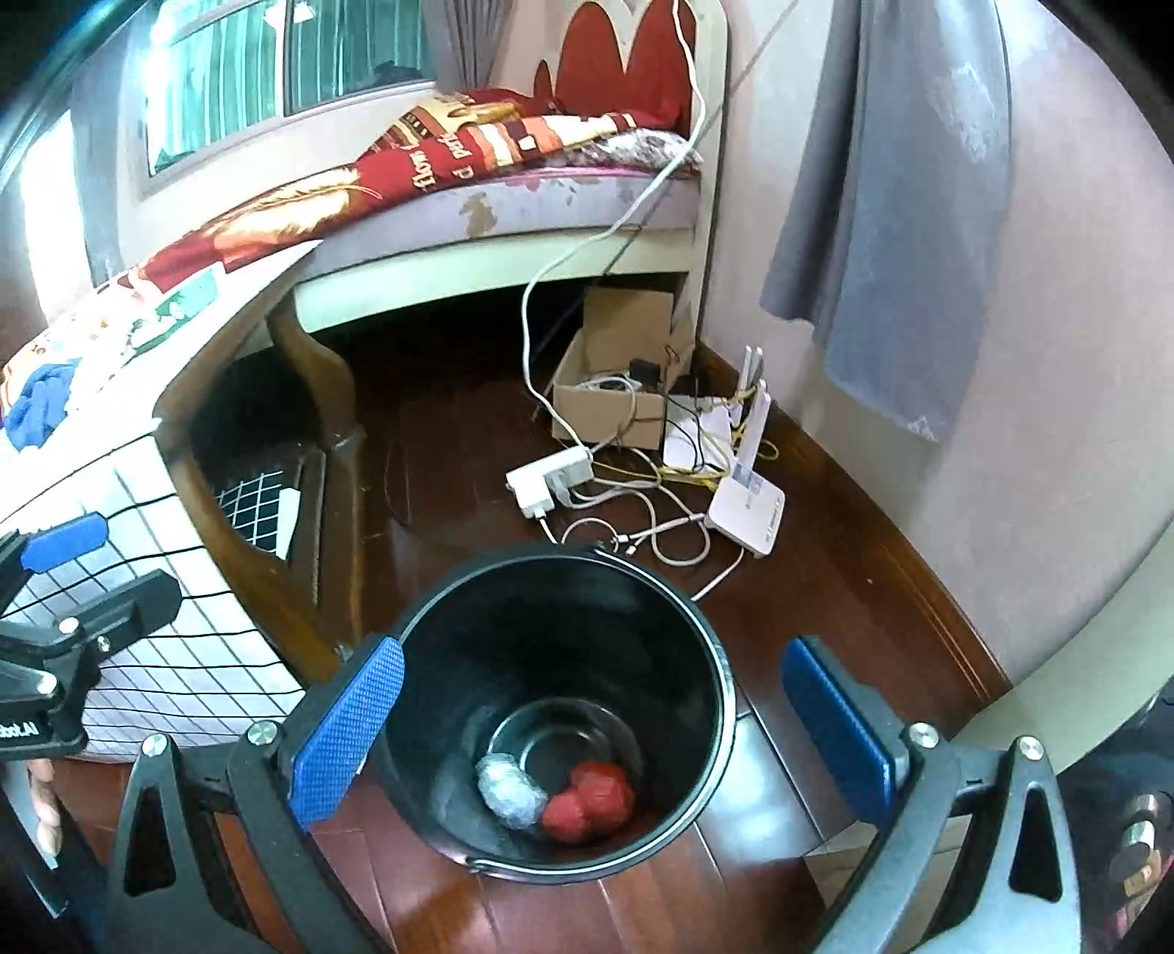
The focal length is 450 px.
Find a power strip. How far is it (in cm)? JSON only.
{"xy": [551, 474], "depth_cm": 68.4}
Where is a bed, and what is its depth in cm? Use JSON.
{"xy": [514, 199], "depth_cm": 61.8}
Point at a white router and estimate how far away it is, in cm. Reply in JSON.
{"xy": [749, 514], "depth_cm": 65.2}
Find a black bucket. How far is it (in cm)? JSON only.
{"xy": [705, 632], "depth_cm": 28.9}
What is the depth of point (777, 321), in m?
0.723
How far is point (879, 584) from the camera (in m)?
0.590
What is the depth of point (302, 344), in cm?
55.0
